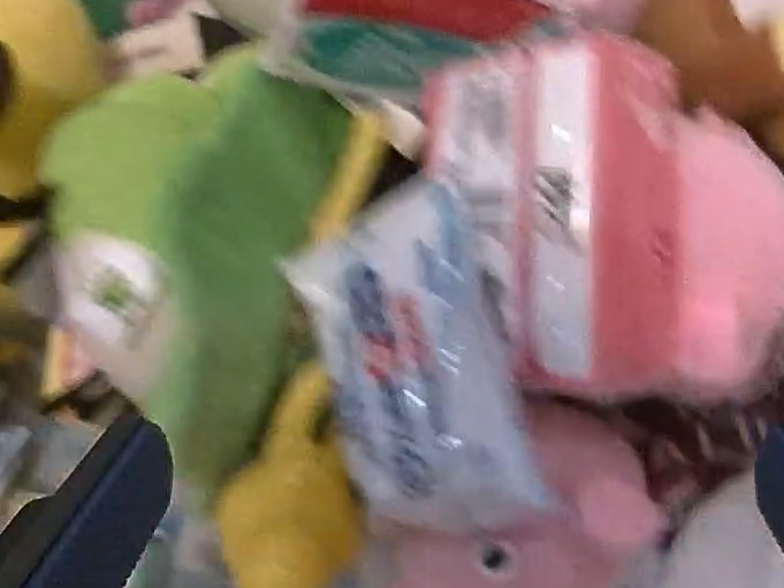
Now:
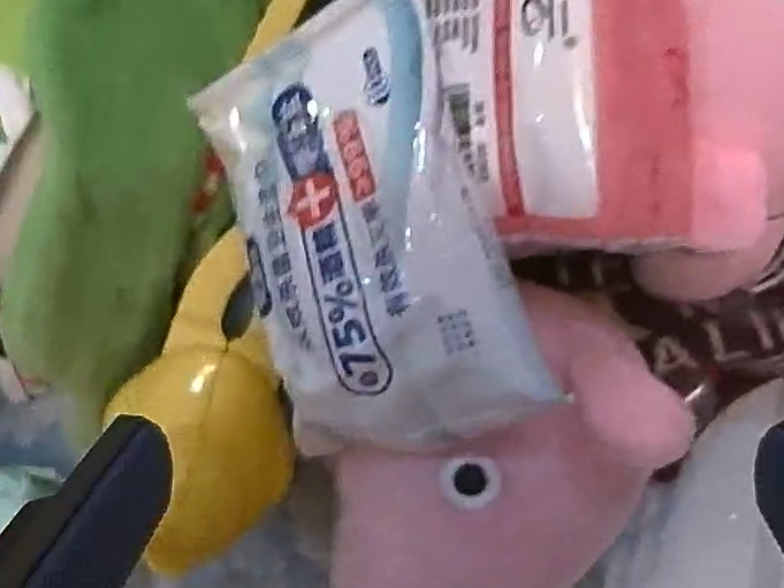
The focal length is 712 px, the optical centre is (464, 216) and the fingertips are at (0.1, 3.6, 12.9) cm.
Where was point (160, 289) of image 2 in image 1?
[261, 408]
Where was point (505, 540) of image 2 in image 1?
out of view
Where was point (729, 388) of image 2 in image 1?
[713, 478]
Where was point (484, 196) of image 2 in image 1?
[506, 357]
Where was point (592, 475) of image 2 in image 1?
[584, 562]
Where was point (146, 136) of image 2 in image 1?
[247, 293]
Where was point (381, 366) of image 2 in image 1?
[428, 480]
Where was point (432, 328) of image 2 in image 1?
[465, 457]
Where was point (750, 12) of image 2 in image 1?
[733, 188]
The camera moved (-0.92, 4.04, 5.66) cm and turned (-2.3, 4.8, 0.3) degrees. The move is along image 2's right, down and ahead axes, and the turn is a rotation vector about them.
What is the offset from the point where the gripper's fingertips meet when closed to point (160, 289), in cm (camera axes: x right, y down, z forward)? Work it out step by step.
Same point in image 1: (261, 408)
Lens distortion: too large to triangulate
Depth: about 18.9 cm
Right of the camera: about -8.7 cm
Down from the camera: about 2.1 cm
From the fingertips = (right, down, depth) - fingertips = (-8.7, 2.1, 18.9) - (0.1, 3.6, 12.9) = (-8.8, -1.5, 6.0) cm
If I closed now, would that point be between the fingertips? no
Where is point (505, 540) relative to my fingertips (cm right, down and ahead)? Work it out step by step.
Same point in image 1: out of view, so can't triangulate
Depth: about 16.0 cm
Right of the camera: about 1.0 cm
Down from the camera: about 7.9 cm
From the fingertips = (right, down, depth) - fingertips = (1.0, 7.9, 16.0) - (0.1, 3.6, 12.9) = (0.9, 4.3, 3.1) cm
If I closed now, would that point be between the fingertips? no
